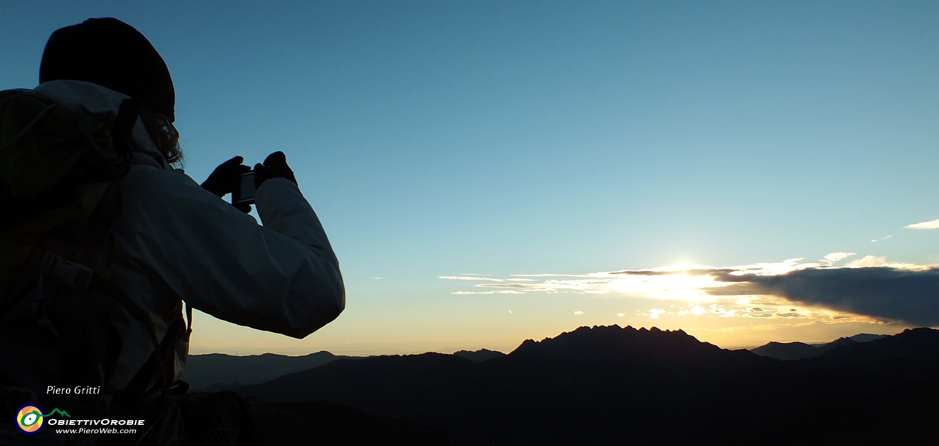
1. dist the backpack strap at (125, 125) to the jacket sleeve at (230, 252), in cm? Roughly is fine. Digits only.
25
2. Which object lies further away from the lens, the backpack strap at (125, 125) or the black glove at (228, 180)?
black glove
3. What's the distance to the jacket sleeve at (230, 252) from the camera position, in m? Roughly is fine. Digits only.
0.90
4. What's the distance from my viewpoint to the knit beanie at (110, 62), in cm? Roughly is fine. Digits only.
112
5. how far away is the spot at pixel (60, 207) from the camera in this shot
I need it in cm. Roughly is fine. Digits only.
82
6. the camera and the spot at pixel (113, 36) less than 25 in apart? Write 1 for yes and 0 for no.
0
